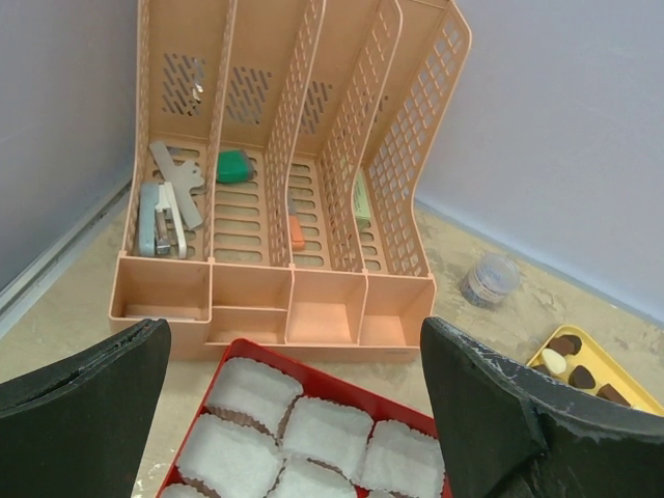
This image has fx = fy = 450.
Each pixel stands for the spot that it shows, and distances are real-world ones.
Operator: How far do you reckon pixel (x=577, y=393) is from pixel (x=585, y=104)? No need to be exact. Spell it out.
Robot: fifty-eight centimetres
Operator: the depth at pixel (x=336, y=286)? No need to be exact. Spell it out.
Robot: forty-eight centimetres
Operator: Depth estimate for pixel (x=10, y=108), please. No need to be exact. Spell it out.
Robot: thirty-eight centimetres
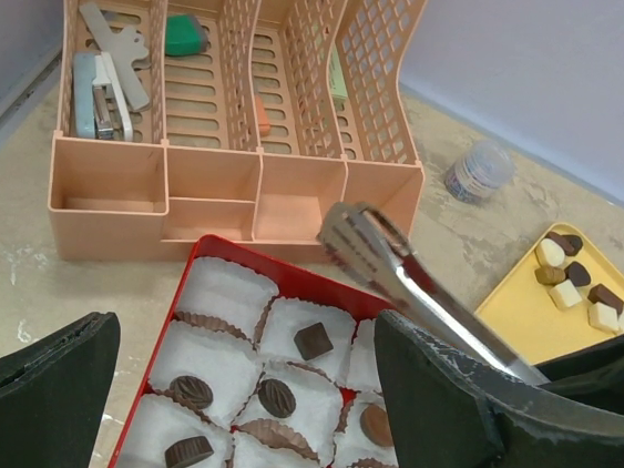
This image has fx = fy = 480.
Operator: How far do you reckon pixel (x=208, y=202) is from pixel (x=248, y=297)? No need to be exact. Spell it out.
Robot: nine centimetres
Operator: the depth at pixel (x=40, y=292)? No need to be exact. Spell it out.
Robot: thirty-six centimetres
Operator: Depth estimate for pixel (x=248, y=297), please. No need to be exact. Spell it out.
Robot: forty-two centimetres
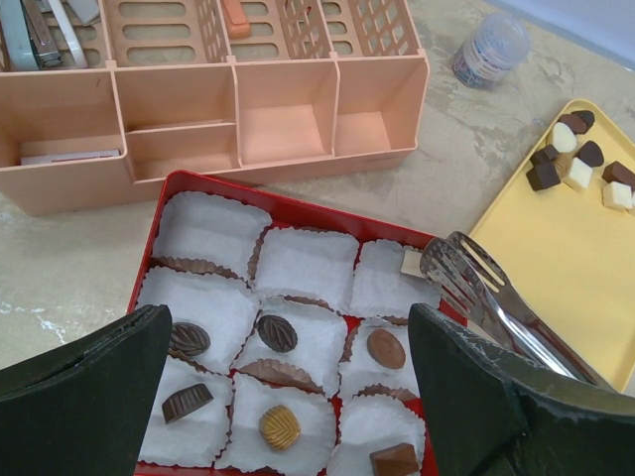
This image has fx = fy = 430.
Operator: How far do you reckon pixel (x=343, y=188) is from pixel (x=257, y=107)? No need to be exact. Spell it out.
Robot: eleven centimetres
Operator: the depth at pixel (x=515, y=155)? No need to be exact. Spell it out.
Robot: forty-seven centimetres
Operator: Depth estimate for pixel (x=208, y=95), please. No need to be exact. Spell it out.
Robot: thirty-three centimetres
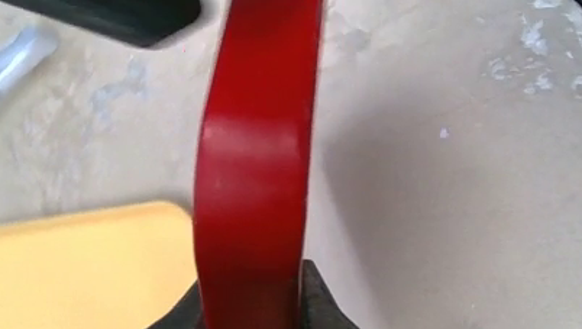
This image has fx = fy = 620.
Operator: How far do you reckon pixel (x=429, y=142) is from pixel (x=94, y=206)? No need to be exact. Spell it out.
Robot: twenty-five centimetres
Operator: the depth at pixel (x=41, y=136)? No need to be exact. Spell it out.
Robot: forty-nine centimetres
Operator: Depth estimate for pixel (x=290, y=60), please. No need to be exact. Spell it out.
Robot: seven centimetres
